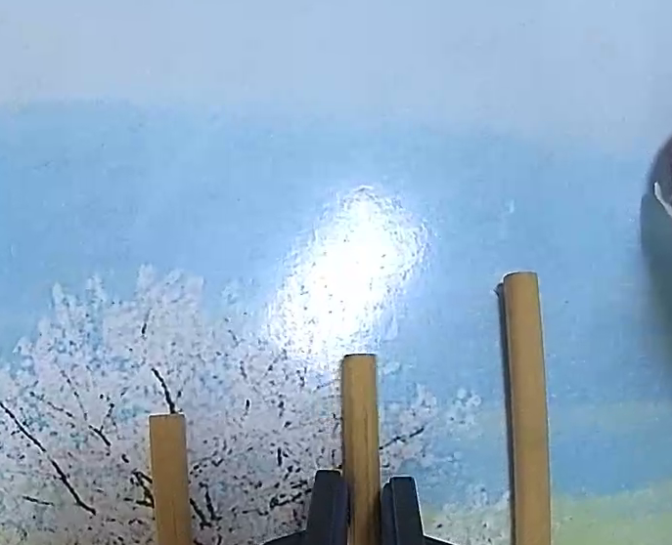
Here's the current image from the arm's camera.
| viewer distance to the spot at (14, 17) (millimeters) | 147 |
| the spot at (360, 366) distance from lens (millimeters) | 131 |
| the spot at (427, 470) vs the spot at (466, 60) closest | spot at (427, 470) |
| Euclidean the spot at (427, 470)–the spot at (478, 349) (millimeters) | 30 |
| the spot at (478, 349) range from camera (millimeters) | 136 |
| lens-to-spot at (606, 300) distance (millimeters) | 143 |
